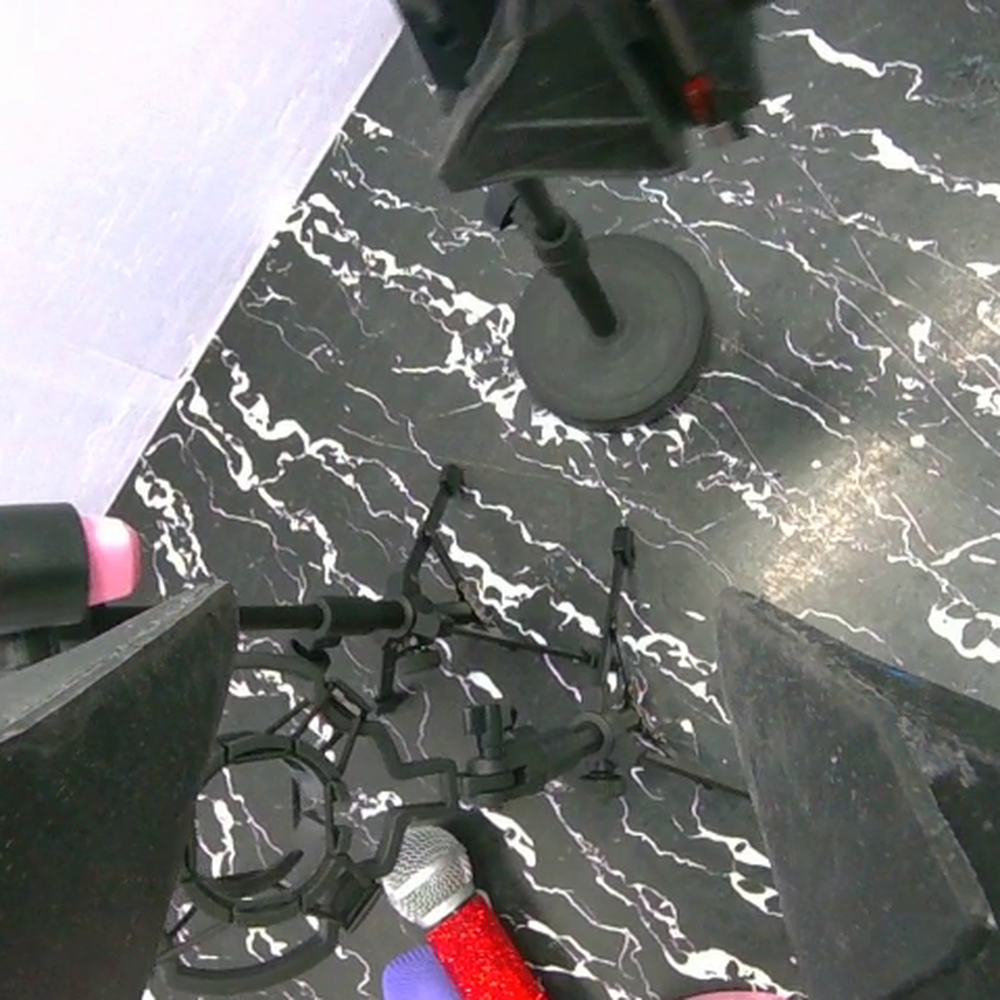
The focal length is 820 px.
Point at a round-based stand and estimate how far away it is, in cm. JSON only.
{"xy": [605, 384], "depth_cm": 46.7}
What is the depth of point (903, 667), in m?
0.400
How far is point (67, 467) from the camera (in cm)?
61.2
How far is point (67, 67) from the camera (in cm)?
45.3
